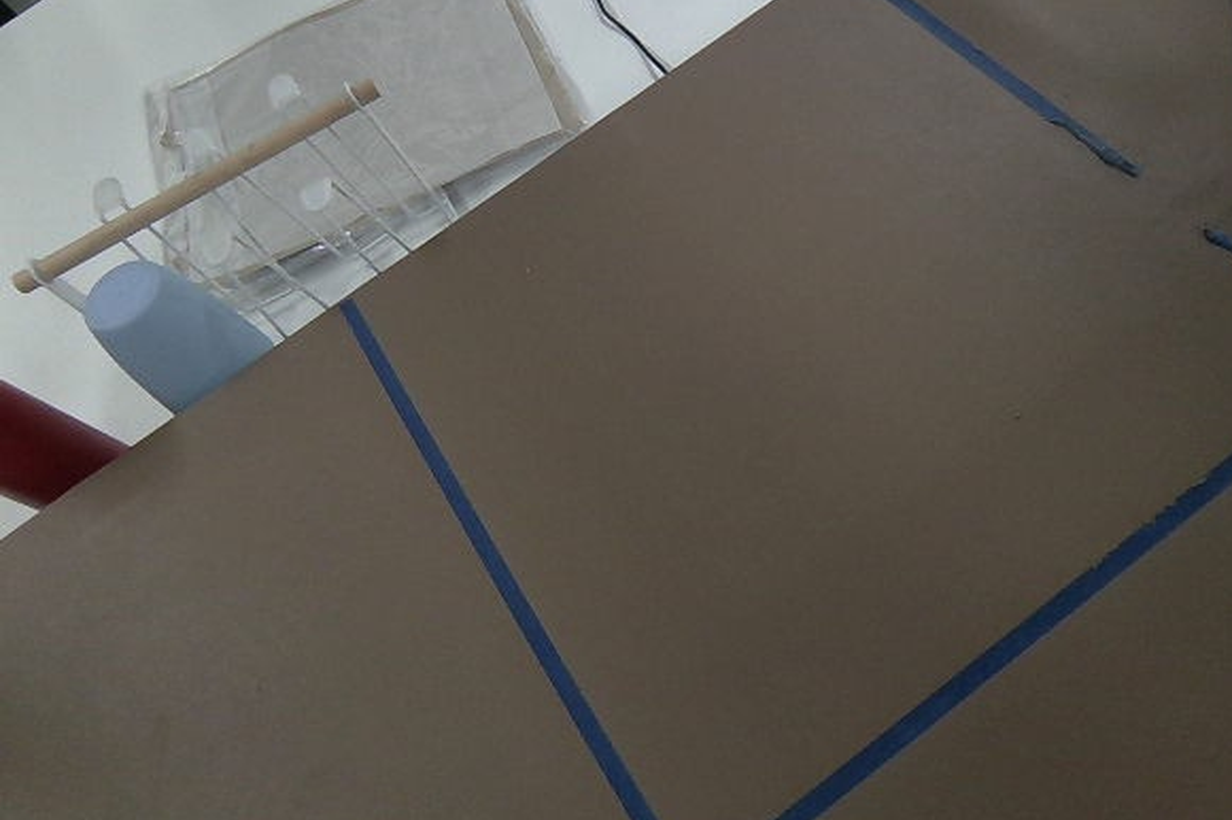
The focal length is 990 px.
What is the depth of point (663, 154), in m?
0.624
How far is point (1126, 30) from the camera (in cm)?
58.5
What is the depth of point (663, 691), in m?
0.475
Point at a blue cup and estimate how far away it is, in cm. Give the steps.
Position in the image: (160, 336)
Edges: (112, 270), (223, 381)
Span in pixels = √((223 - 112)² + (381 - 270)²) = 157 px
Physical span ≈ 9.4 cm
Distance from the camera = focal length × physical span / span in pixels = 990 × 9.4 / 157 = 59.3 cm
